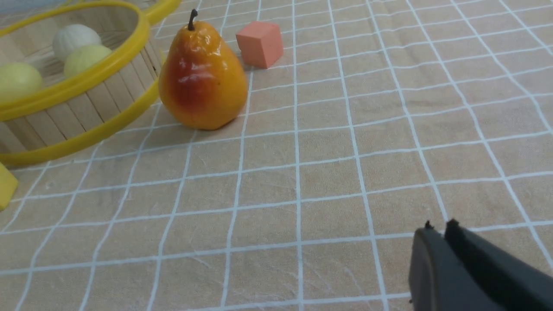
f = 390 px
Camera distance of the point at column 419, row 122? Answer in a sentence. The point at column 419, row 122 sits 32.7 cm from the camera.
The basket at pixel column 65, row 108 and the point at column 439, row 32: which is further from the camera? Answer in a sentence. Of the two, the basket at pixel column 65, row 108 and the point at column 439, row 32, the farther is the point at column 439, row 32.
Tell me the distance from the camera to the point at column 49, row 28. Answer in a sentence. Measured from the camera, the point at column 49, row 28 is 48.7 cm away.
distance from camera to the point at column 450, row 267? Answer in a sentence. The point at column 450, row 267 sits 9.0 cm from the camera.
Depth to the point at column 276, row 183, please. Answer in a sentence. The depth of the point at column 276, row 183 is 30.7 cm.
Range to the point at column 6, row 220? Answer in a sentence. Seen from the camera, the point at column 6, row 220 lies at a depth of 33.3 cm.
